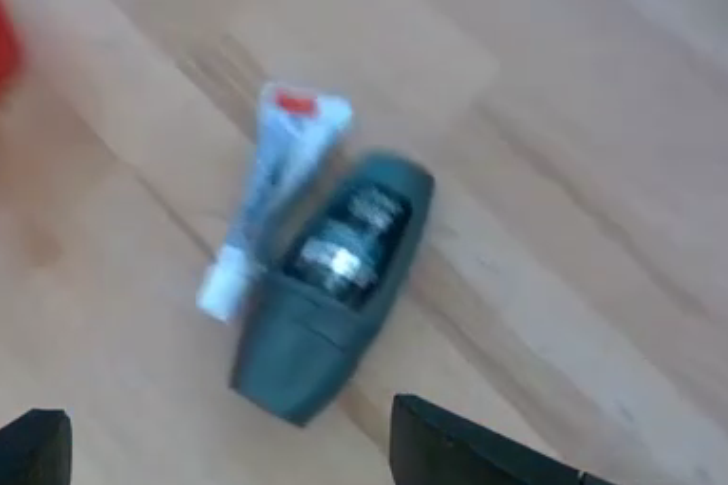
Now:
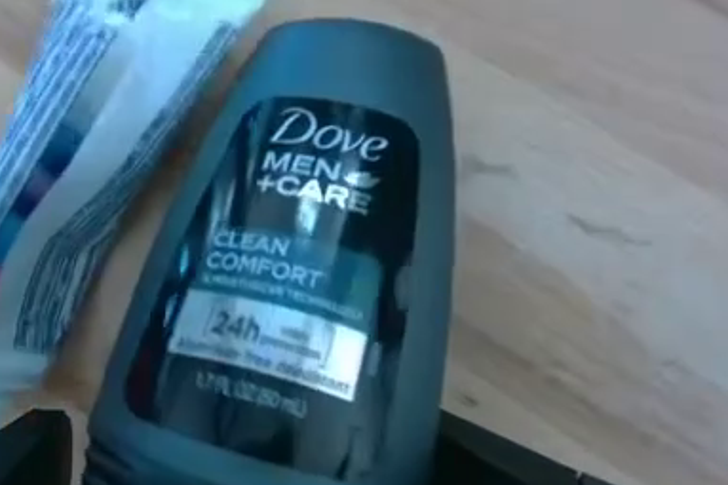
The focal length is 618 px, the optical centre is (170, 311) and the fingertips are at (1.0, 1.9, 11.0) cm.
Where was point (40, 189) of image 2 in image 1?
[274, 198]
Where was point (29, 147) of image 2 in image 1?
[265, 176]
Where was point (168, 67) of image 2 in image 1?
[310, 147]
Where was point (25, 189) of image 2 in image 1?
[269, 196]
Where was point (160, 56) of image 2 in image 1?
[308, 143]
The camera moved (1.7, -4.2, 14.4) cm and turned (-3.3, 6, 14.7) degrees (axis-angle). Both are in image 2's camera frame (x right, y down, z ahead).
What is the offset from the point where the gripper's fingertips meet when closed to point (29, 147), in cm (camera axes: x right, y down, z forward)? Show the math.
Match in image 1: (265, 176)
Lens distortion: small
With the camera's turn undone = (265, 176) rotated by (3.3, -6, -14.7) degrees = (159, 128)
Parallax in x = 159 - 29 = 130 px
Pixels from centre = 159 - 170 = -11 px
Depth = (focal length · move right - pixels from centre · move ahead) / parallax = (618 · 1.7 - (-11) · 14.4) / 130 = (1050.6 - (-158.4)) / 130 = 1209 / 130 = 9.3 cm
Right of the camera = (x - centre x) · depth / focal length = (29 - 170) · 9.3 / 618 = -2.1 cm
Down from the camera = (y - centre y) · depth / focal length = (147 - 311) · 9.3 / 618 = -2.5 cm
Offset = (right, down, depth) - fingertips = (-2.1, -2.5, 9.3) - (1.0, 1.9, 11.0) = (-3.1, -4.4, -1.7) cm
Would the fingertips close on that exact spot? no
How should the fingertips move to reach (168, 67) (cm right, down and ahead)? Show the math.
Match in image 1: (310, 147)
Lens distortion: too large to triangulate
Depth ≈ 9.9 cm
Right of the camera = (x - centre x) · depth / focal length = (168 - 170) · 9.9 / 618 = 0.0 cm
Down from the camera = (y - centre y) · depth / focal length = (67 - 311) · 9.9 / 618 = -3.9 cm
Offset = (right, down, depth) - fingertips = (0.0, -3.9, 9.9) - (1.0, 1.9, 11.0) = (-1.0, -5.8, -1.1) cm
Would the fingertips close on that exact spot? no
